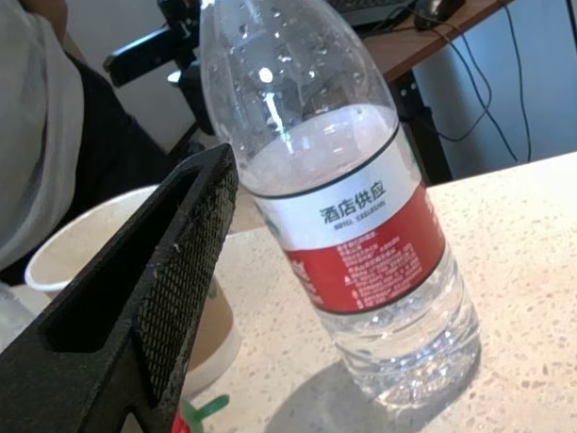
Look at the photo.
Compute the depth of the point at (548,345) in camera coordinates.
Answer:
0.259 meters
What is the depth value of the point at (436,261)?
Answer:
0.240 meters
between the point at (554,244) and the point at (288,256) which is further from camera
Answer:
the point at (554,244)
